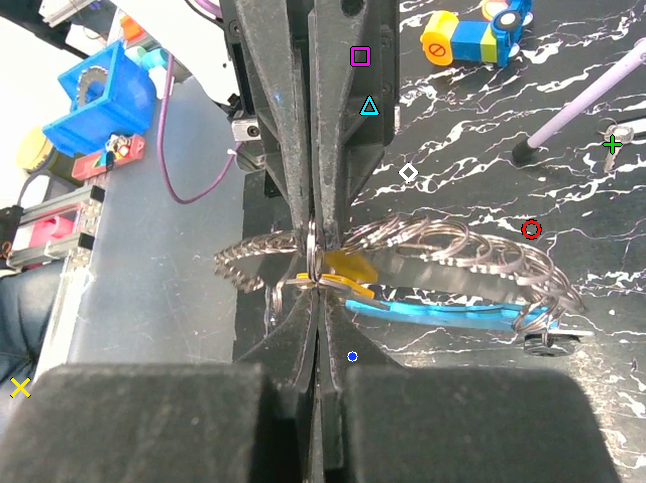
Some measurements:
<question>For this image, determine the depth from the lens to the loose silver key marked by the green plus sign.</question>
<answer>16.3 inches.</answer>
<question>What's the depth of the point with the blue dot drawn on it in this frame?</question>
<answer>3.3 inches.</answer>
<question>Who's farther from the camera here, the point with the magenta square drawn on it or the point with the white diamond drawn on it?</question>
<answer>The point with the white diamond drawn on it.</answer>
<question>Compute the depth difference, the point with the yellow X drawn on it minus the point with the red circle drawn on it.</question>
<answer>14.0 inches.</answer>
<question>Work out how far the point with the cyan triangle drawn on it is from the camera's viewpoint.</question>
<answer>6.4 inches.</answer>
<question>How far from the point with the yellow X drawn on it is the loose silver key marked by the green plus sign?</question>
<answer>41.6 inches.</answer>
